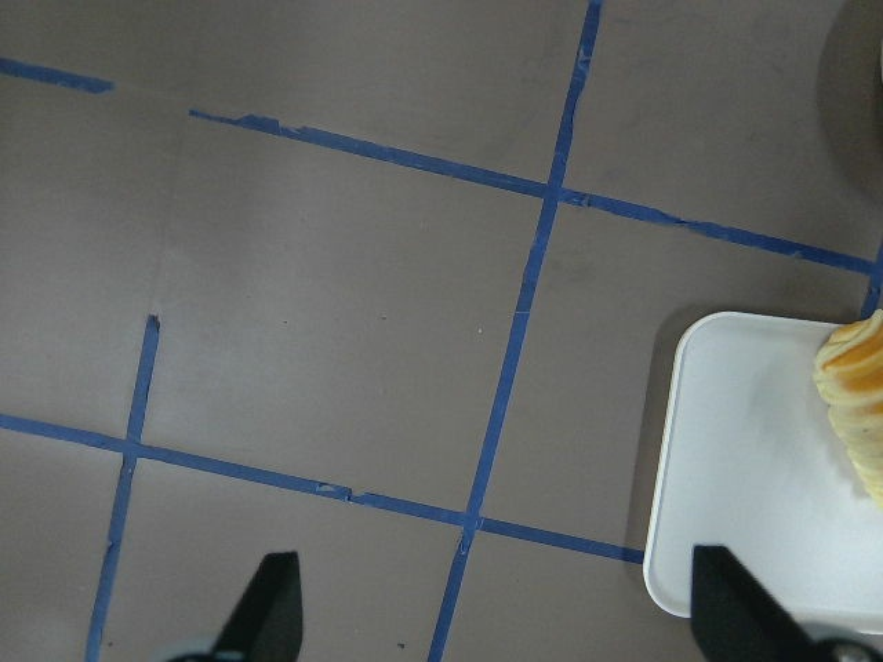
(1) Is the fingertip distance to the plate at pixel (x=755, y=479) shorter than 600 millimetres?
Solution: yes
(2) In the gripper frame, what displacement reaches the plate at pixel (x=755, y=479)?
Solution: 210 millimetres right, 81 millimetres down and 292 millimetres forward
